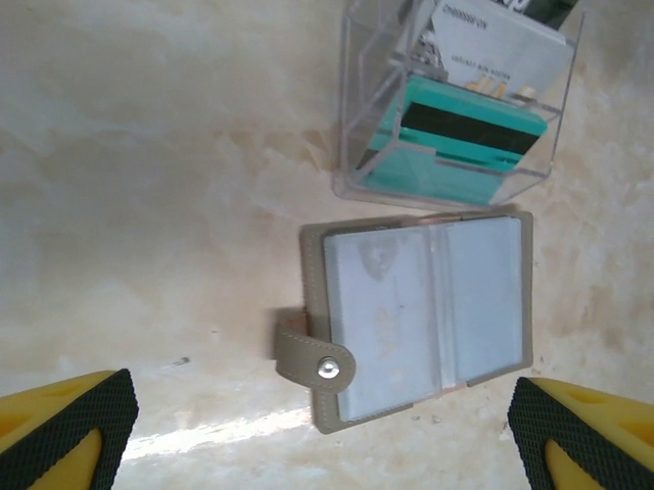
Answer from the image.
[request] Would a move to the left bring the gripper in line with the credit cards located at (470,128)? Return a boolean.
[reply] false
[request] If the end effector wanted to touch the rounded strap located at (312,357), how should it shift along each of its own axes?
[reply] 0.5 centimetres left / 5.0 centimetres down / 6.9 centimetres forward
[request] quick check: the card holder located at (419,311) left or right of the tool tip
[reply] right
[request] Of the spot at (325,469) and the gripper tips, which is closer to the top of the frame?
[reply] the gripper tips
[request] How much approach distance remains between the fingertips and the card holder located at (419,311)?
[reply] 11.2 centimetres
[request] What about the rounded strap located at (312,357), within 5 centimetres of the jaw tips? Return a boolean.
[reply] false
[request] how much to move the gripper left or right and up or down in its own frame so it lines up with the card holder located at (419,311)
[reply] 5.2 centimetres right / 5.5 centimetres down
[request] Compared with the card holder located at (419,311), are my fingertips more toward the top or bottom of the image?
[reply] bottom
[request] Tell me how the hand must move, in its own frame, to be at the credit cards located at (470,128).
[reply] 7.0 centimetres right / 4.0 centimetres up / 12.8 centimetres forward
